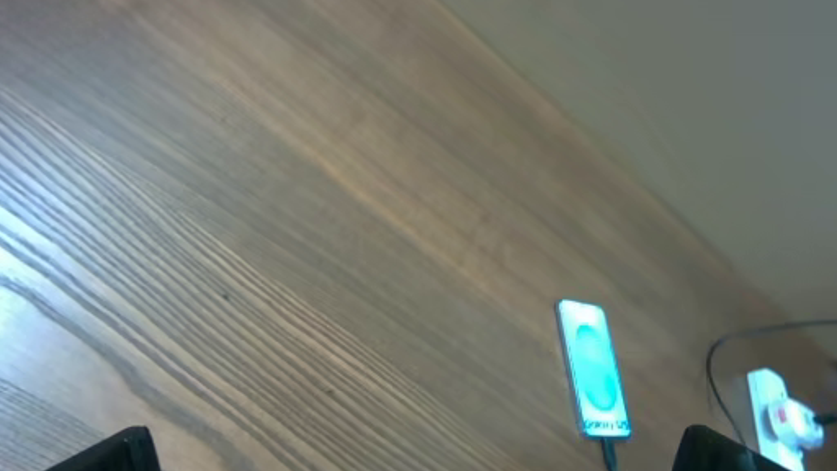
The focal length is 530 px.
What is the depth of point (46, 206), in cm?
34.5
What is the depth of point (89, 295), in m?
0.336
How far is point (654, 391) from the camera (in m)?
0.603
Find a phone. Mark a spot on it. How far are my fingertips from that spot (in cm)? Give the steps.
Where the fingertips would meet: pixel (414, 456), depth ≈ 9.5 cm
Phone: pixel (602, 412), depth ≈ 53.5 cm
Ahead = object depth - fingertip depth = 53.5 - 9.5 = 44.0 cm
Right of the fingertips ≈ 18.5 cm
Down from the fingertips ≈ 11.2 cm
Distance = sqrt(ahead^2 + right^2 + down^2) = sqrt(44.0^2 + 18.5^2 + 11.2^2) = 49.0 cm
